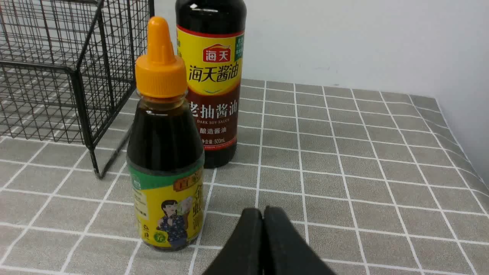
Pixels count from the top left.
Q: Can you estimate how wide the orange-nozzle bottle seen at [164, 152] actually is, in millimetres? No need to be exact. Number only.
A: 46
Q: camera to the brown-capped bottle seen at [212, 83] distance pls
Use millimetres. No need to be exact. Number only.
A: 323
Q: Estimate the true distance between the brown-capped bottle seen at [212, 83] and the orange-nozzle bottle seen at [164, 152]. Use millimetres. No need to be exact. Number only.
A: 111
